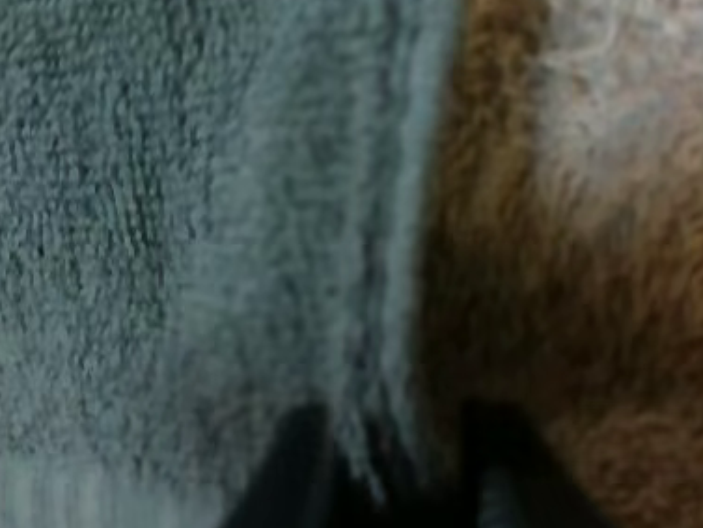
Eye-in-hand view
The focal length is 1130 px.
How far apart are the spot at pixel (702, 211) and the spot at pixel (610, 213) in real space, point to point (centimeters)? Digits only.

0.9

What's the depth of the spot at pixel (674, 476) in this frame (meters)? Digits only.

0.124

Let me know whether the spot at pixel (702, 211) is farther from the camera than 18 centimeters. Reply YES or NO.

NO

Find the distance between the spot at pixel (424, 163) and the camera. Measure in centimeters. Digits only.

11.8

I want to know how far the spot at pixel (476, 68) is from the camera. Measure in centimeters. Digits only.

11.6

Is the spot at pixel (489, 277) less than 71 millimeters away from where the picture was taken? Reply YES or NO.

NO

